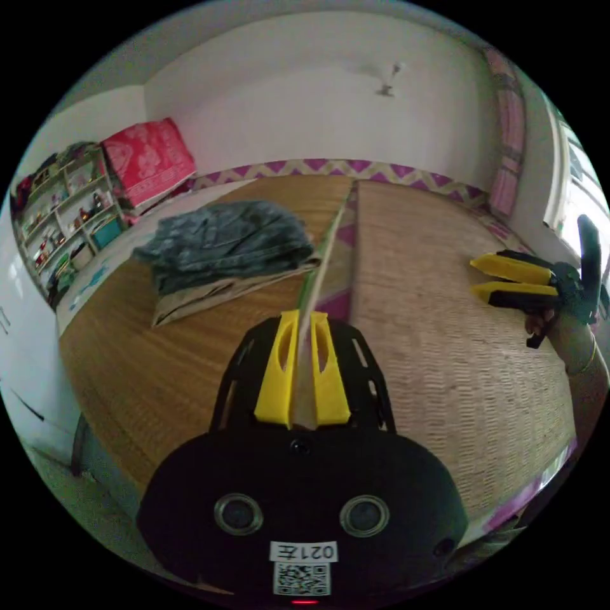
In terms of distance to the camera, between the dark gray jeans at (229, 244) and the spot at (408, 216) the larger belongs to the spot at (408, 216).
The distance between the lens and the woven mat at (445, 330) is 12.5 in.
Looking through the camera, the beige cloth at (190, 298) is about 13.9 in away.
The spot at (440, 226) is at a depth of 27.3 in.
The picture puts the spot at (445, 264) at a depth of 18.8 in.
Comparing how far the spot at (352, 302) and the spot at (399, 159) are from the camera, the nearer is the spot at (352, 302).
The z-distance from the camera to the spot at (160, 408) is 8.8 in.
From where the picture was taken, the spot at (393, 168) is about 50.7 in away.
